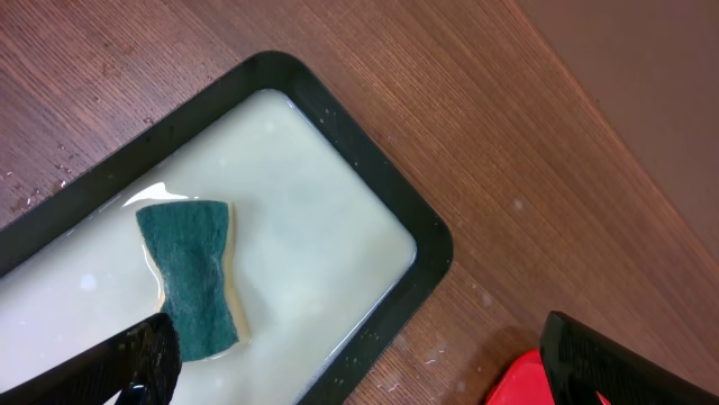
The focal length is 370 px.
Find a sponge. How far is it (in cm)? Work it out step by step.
Pixel: (185, 226)
Edge pixels: (181, 201), (218, 352)
Size in pixels = sqrt((218 - 181)**2 + (352 - 201)**2) = 155 px
Actual size ~ 8.6 cm
Distance = focal length * actual size / size in pixels = 370 * 8.6 / 155 = 20.5 cm
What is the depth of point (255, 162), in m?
0.252
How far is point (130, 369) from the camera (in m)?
0.077
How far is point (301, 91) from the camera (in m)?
0.254
